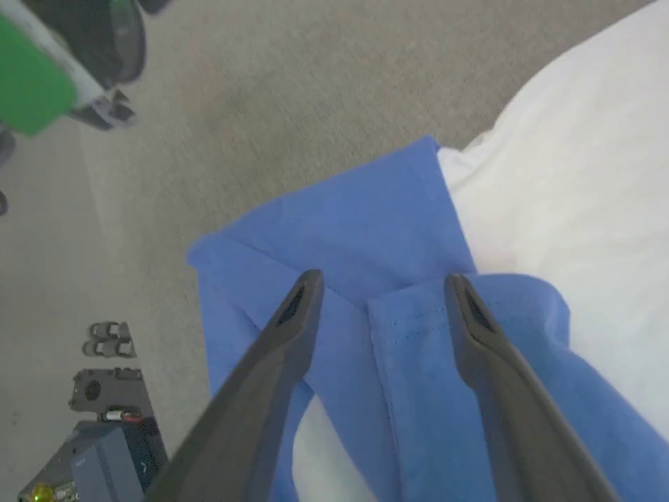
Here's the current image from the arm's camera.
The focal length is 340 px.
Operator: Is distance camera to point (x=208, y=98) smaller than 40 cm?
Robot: yes
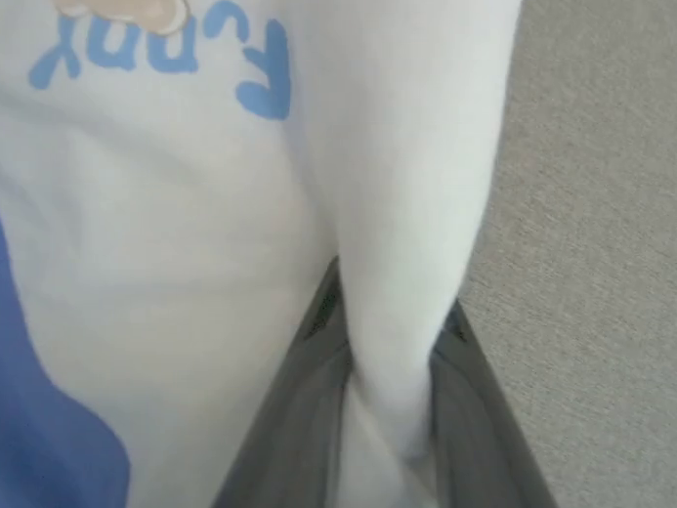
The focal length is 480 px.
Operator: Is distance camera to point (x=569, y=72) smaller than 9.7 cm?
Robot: no
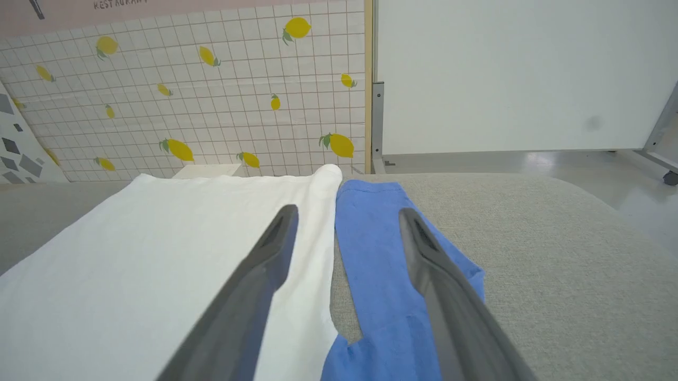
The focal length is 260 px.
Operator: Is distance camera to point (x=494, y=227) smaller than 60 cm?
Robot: yes
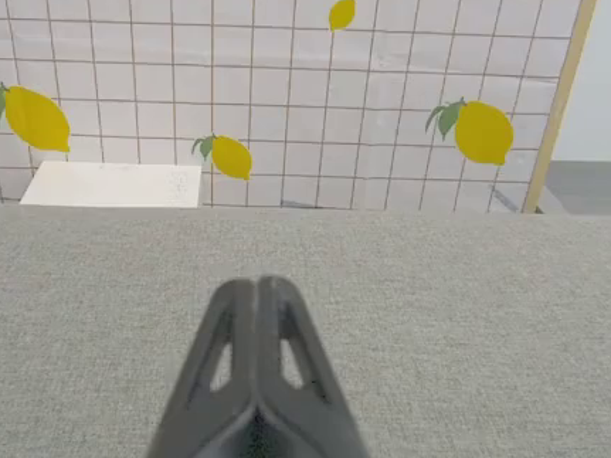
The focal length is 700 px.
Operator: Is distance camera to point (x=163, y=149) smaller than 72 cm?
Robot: no
